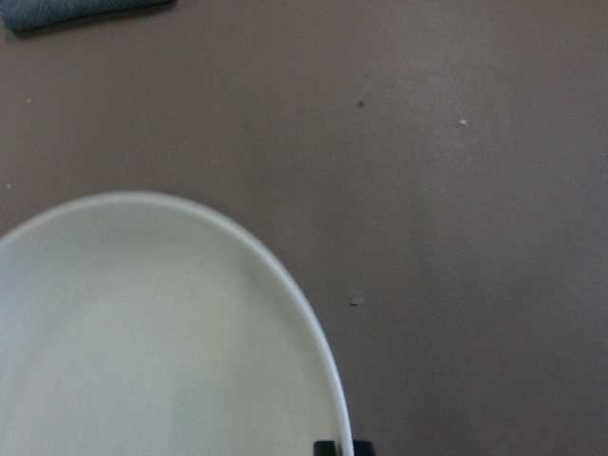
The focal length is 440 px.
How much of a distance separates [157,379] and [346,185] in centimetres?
11.9

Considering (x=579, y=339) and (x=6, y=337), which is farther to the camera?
(x=6, y=337)

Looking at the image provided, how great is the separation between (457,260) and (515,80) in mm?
88

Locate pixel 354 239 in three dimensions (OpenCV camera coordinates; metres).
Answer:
(0.022, 0.006, 0.192)

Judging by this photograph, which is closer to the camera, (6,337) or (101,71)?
(6,337)

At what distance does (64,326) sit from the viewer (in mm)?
205

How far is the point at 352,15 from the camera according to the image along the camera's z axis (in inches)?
8.98

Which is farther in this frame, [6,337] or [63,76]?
[63,76]

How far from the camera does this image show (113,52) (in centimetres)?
25.9

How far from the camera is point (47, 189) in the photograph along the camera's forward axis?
24.0 centimetres

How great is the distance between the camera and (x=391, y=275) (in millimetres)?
184

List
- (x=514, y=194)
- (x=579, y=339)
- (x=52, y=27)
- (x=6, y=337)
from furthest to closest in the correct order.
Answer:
(x=52, y=27) → (x=6, y=337) → (x=514, y=194) → (x=579, y=339)

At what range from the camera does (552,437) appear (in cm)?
15.4

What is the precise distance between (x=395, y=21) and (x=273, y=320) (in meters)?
0.159

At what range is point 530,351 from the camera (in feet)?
0.539

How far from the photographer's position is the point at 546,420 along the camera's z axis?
0.156m

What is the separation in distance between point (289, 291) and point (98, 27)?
20.8 cm

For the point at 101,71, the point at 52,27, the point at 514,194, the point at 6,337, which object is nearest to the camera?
the point at 514,194

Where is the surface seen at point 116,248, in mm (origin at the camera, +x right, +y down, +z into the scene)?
(-88, 10, 205)

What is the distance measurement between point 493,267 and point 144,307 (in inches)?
5.94

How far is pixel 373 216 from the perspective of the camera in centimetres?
19.3

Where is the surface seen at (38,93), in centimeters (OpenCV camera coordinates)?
(-16.0, -8.0, 26.3)
